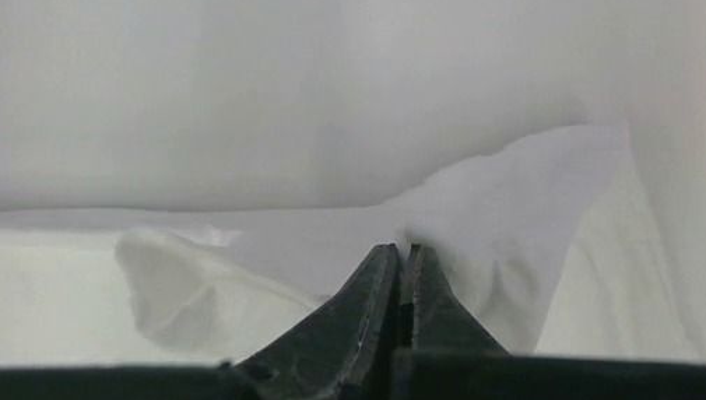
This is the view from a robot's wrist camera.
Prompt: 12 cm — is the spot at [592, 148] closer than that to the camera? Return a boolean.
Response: False

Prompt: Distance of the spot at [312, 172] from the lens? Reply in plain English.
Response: The distance between the lens and the spot at [312, 172] is 31 cm.

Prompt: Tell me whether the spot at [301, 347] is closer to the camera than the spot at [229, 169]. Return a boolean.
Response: True

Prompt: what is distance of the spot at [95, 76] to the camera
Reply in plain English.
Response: In this image, the depth of the spot at [95, 76] is roughly 31 cm.

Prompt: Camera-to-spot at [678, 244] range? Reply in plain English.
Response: In this image, the depth of the spot at [678, 244] is roughly 30 cm.

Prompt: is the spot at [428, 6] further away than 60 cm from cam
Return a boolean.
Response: False

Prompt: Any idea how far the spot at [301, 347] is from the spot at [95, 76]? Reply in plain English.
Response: The spot at [95, 76] lies at a distance from the spot at [301, 347] of about 27 cm.

